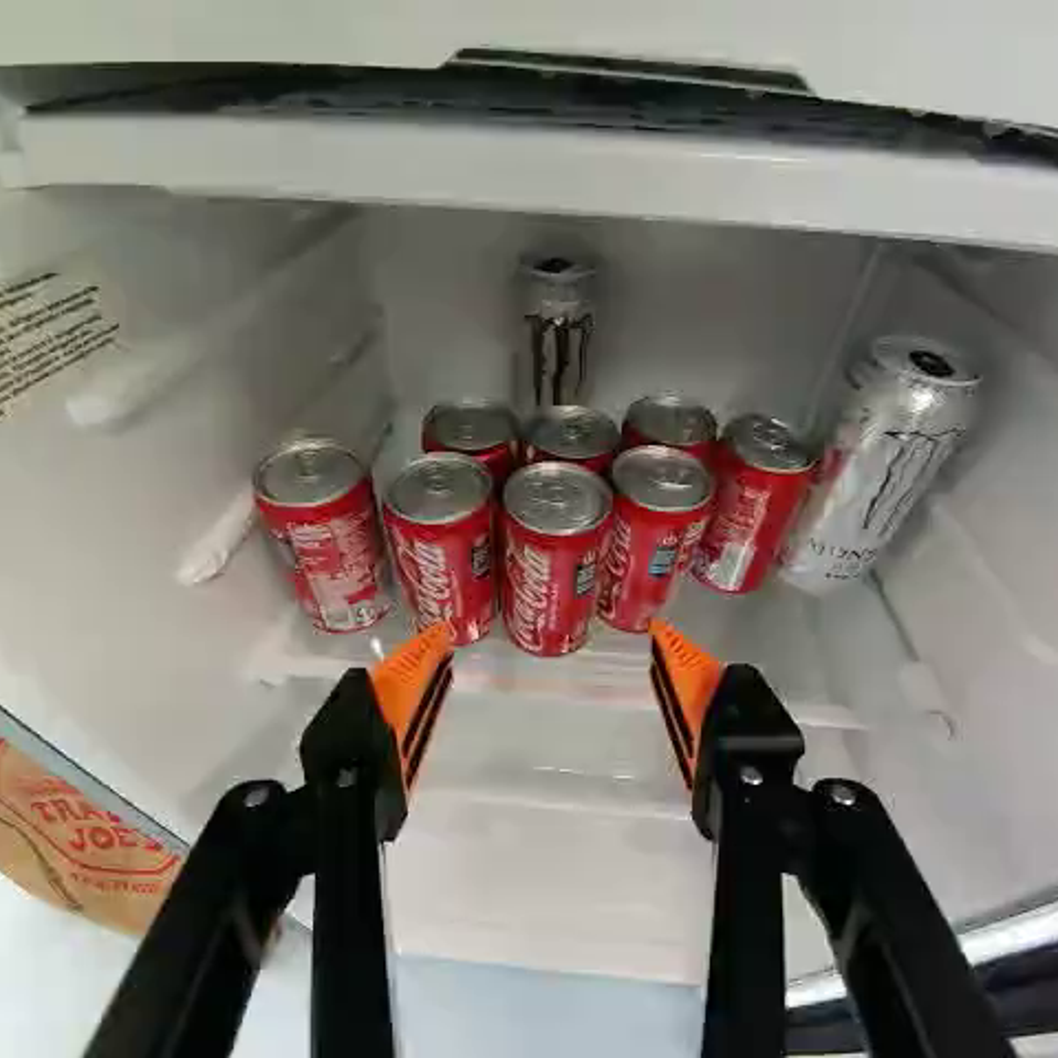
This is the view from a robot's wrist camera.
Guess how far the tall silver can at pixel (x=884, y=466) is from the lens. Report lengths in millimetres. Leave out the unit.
278
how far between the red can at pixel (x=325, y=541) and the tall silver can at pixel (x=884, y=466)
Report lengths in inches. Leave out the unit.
11.5
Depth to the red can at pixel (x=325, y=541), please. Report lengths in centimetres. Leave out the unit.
26.3
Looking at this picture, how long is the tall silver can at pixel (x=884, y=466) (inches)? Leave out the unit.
5.8
